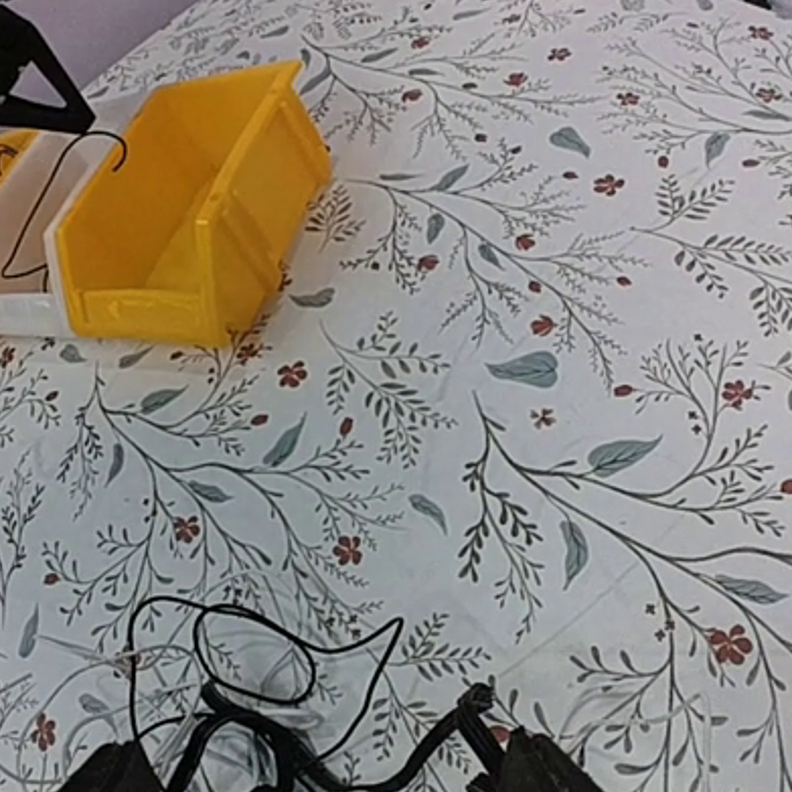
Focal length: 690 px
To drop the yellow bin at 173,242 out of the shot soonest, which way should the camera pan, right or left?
Right
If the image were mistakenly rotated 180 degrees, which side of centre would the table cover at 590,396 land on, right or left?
Left
